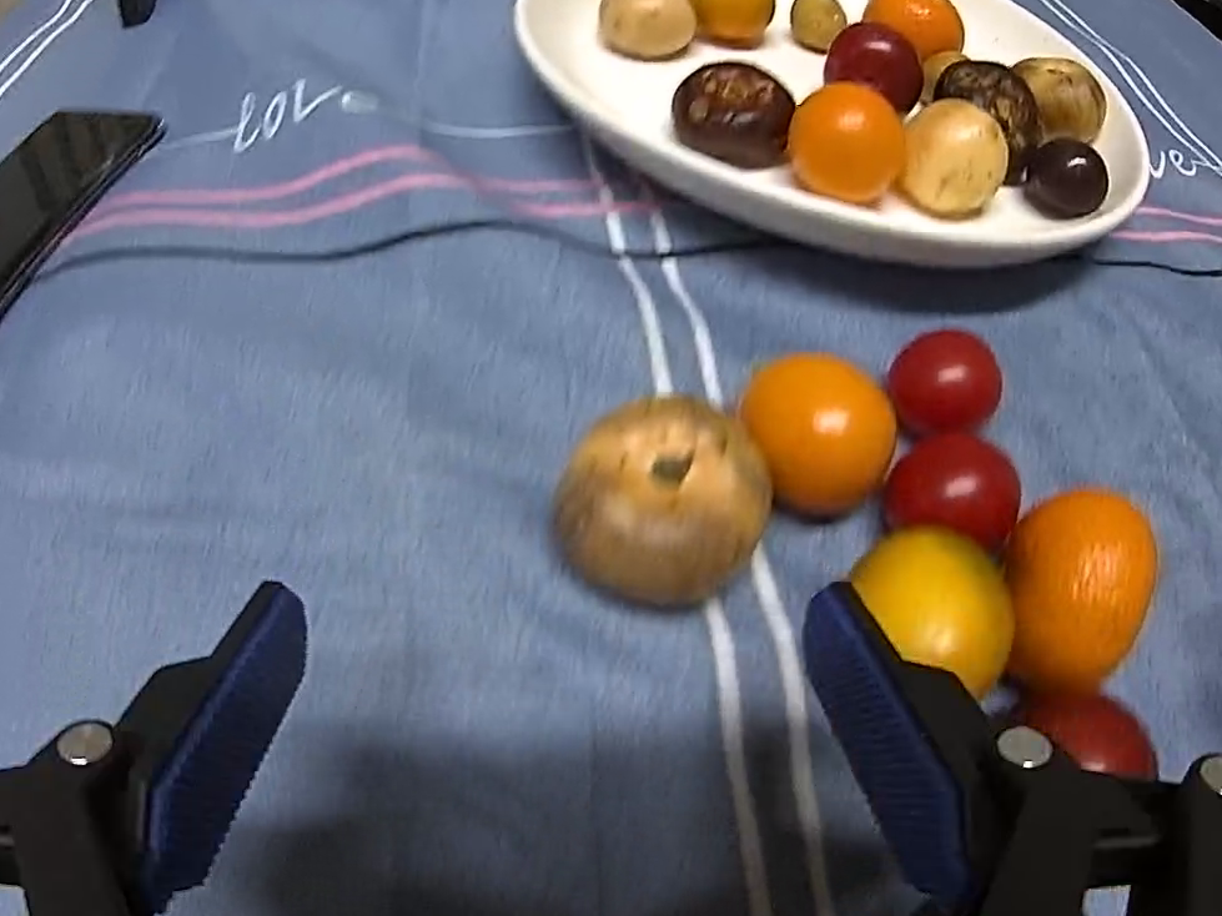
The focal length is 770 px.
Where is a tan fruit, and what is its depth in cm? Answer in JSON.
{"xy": [660, 498], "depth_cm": 14.6}
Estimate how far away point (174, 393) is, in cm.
19.3
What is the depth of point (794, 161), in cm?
22.0
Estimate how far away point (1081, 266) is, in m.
0.22
